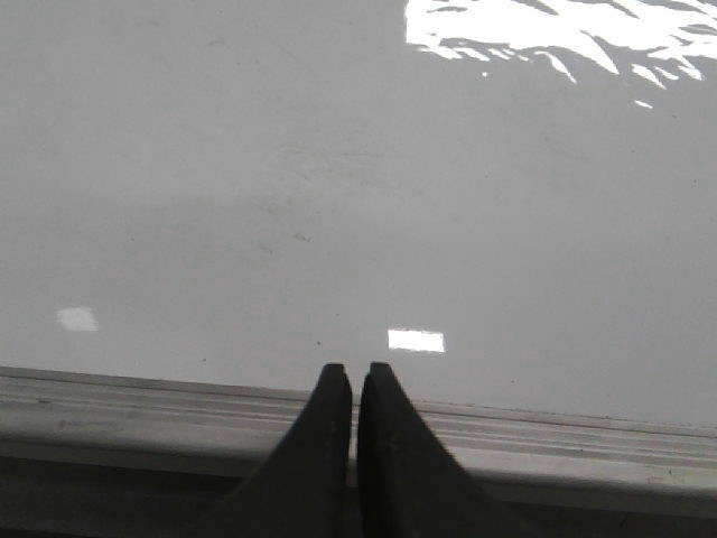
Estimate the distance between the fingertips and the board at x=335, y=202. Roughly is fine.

8 centimetres

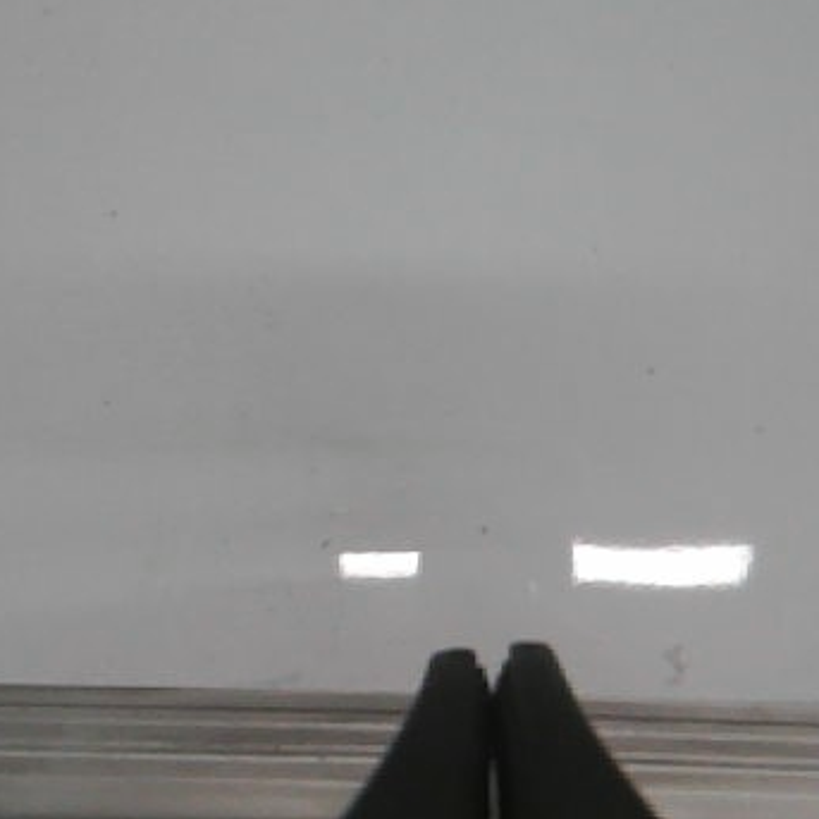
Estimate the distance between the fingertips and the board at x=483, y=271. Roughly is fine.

7 centimetres

